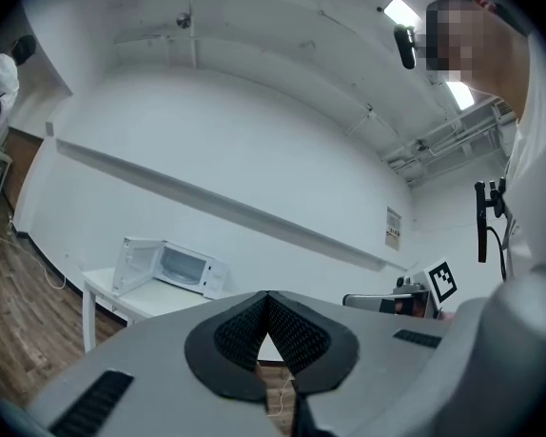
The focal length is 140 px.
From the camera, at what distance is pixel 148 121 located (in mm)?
1005

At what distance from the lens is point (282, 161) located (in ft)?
4.424

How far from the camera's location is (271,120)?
1413 mm

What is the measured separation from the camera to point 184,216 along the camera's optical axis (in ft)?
3.730

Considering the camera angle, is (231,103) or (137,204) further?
(231,103)

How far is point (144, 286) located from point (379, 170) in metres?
2.852

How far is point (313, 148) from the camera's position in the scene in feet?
4.945

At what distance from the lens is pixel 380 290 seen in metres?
1.672

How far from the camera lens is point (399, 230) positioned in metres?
1.831

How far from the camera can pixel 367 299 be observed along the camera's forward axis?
0.176 meters

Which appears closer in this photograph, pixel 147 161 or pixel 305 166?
pixel 147 161

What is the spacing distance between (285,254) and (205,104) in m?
1.800

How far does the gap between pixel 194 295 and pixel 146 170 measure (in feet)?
3.859

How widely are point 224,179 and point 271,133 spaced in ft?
2.354

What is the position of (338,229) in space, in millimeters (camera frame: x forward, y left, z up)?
(1416, -673, -116)

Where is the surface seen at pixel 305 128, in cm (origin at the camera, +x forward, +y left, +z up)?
(154.0, -39.8, 107.9)

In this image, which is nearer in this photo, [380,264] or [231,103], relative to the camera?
[231,103]

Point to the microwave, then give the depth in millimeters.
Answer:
(178, 266), 964 millimeters
